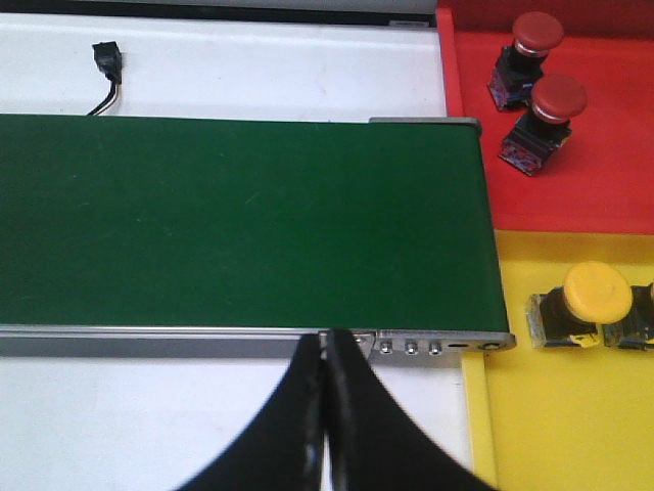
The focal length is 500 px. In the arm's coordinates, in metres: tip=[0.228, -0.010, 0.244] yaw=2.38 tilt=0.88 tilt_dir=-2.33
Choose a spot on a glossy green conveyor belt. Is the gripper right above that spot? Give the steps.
Glossy green conveyor belt: pixel (139, 220)
Where the gripper would land: (337, 466)
Error right in the image ≈ -0.120 m
Error up in the image ≈ 0.133 m
Image right, in the arm's axes = (cos(yaw), sin(yaw)) = (cos(2.38), sin(2.38)) = (-0.724, 0.690)
Image up, in the arm's axes = (-sin(yaw), cos(yaw)) = (-0.690, -0.724)
Move = error right · image right + error up · image up = -0.120 · (-0.724, 0.690) + 0.133 · (-0.690, -0.724) = (-0.005, -0.179) m
Target = tip + move = (0.228, -0.010) + (-0.005, -0.179) = (0.223, -0.189) m
Length of the move = √((-0.005)² + (-0.179)²) = 0.179 m
Lined up (within 0.02 m)? 0.179 ≥ 0.02, so no
